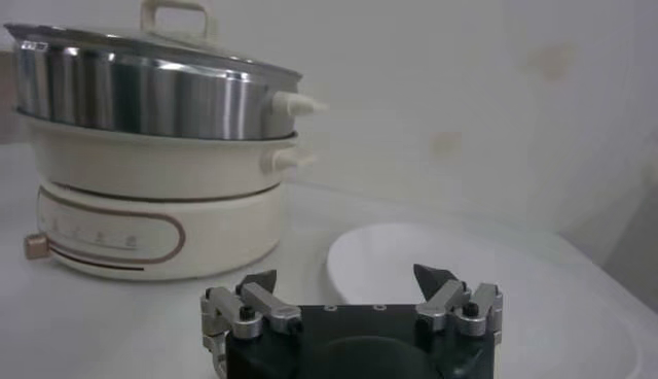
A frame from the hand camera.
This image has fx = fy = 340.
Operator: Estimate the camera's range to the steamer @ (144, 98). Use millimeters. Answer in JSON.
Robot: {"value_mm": 277}
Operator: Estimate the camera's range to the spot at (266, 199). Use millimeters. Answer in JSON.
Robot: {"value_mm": 387}
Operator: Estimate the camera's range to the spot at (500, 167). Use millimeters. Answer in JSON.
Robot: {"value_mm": 678}
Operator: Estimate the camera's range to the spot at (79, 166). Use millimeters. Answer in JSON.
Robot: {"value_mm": 296}
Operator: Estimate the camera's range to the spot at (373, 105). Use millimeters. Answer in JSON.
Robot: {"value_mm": 708}
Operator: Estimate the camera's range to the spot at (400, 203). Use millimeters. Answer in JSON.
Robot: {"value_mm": 733}
